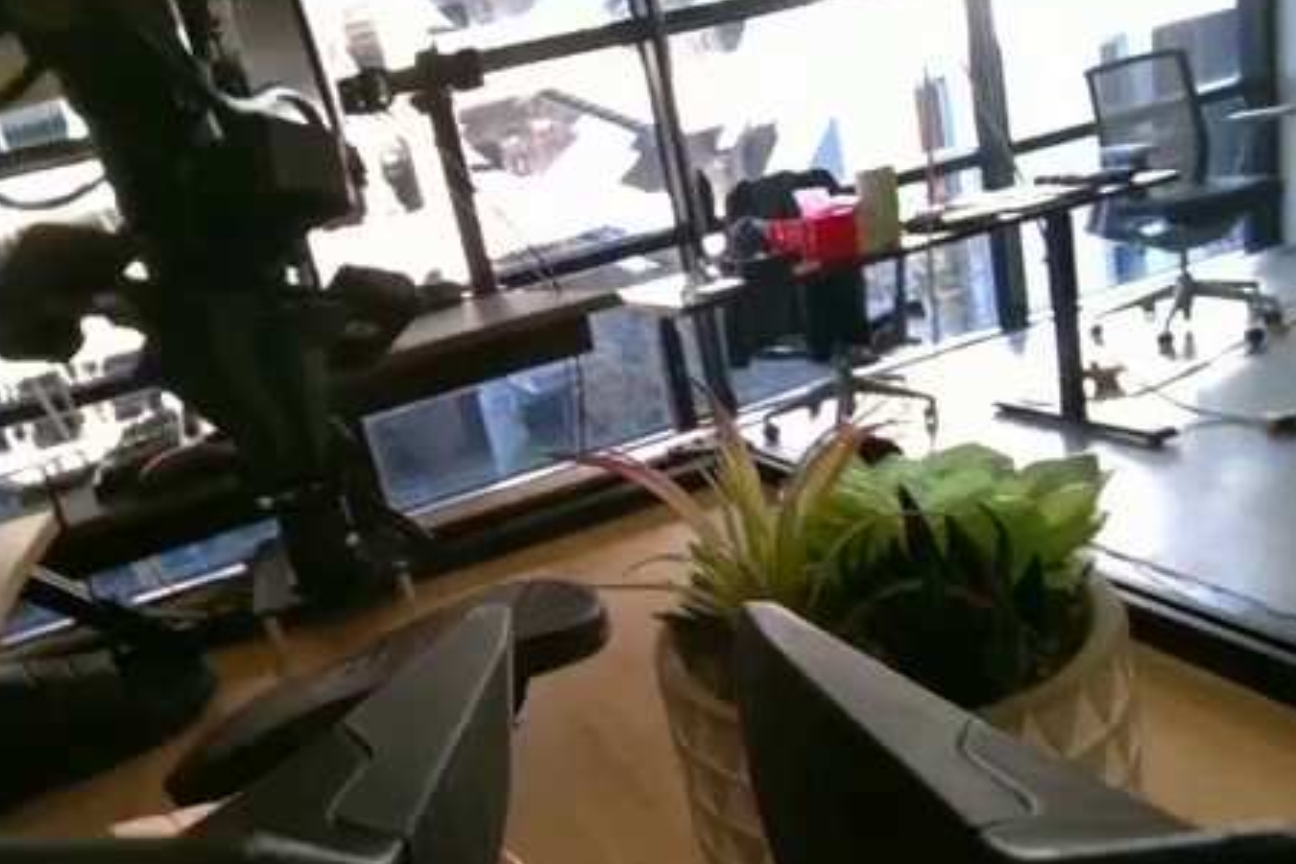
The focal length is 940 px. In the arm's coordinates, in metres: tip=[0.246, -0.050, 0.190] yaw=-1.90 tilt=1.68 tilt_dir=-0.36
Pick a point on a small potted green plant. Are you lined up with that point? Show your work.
Small potted green plant: at (917, 551)
Spot straight below the gripper: below the image
Gap right in the image ≈ 0.074 m
Gap up in the image ≈ 0.120 m
Image right, in the arm's axes = (cos(yaw), sin(yaw)) = (cos(-1.90), sin(-1.90)) = (-0.323, -0.946)
Image up, in the arm's axes = (-sin(yaw), cos(yaw)) = (0.946, -0.323)
Move = gap right · image right + gap up · image up = 0.074 · (-0.323, -0.946) + 0.120 · (0.946, -0.323) = (0.090, -0.109) m
Goal = tip + move = (0.246, -0.050) + (0.090, -0.109) = (0.336, -0.159) m
Distance to move = √(0.090² + (-0.109)²) = 0.141 m
Lined up (within 0.02 m)? 0.141 ≥ 0.02, so no
